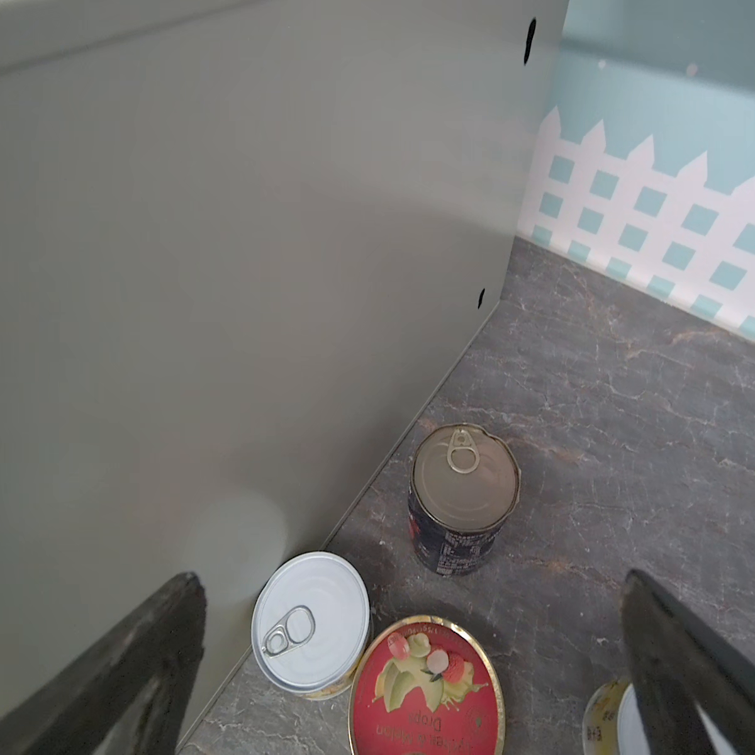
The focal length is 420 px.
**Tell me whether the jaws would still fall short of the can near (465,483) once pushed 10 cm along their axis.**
Yes.

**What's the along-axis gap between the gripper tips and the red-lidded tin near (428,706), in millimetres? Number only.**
84

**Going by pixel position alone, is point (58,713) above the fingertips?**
No.

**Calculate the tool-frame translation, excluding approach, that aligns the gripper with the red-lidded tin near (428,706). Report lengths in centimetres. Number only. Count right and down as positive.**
+1.3, +21.3

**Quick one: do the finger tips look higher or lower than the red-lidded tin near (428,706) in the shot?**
Higher.

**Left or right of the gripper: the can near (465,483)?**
right

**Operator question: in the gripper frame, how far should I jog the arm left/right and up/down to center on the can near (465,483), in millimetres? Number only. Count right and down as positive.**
+40, +111

